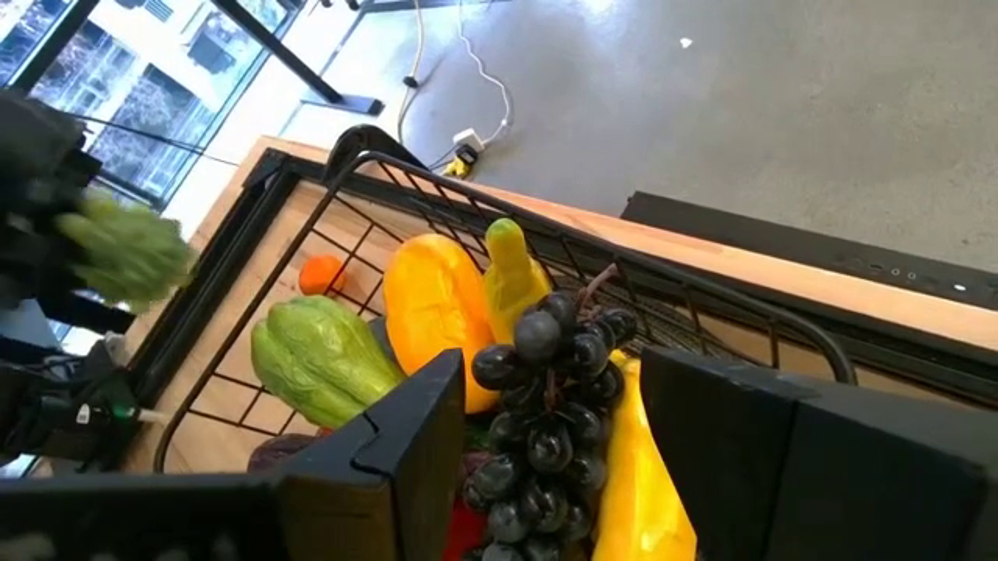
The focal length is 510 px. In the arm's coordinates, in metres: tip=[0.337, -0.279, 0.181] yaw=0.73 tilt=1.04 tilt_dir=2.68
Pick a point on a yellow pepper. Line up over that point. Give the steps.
Yellow pepper: at (643, 530)
Going straight down, the gripper lands at: (733, 496)
Offset right in the picture ≈ -0.020 m
Offset up in the picture ≈ -0.021 m
Picture right, in the arm's axes = (cos(yaw), sin(yaw)) = (cos(0.73), sin(0.73)) = (0.745, 0.667)
Picture up, in the arm's axes = (-sin(yaw), cos(yaw)) = (-0.667, 0.745)
Move = offset right · picture right + offset up · picture up = -0.020 · (0.745, 0.667) + (-0.021) · (-0.667, 0.745) = (-0.001, -0.029) m
New position = tip + move = (0.337, -0.279) + (-0.001, -0.029) = (0.336, -0.308) m
Length of the move = √((-0.001)² + (-0.029)²) = 0.029 m
Lined up before the move (within 0.02 m)? 0.029 ≥ 0.02, so no
